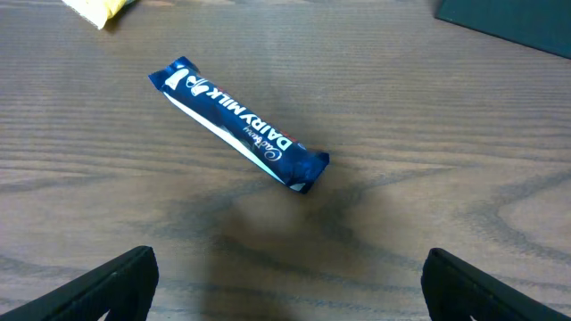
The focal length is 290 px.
- estimated depth of the spot at pixel 394,58: 10.1 inches.
- the spot at pixel 237,131 distance to camera: 8.0 inches.
- estimated depth of the spot at pixel 384,75: 9.8 inches.
- lens-to-spot at pixel 125,118 distance: 9.0 inches.
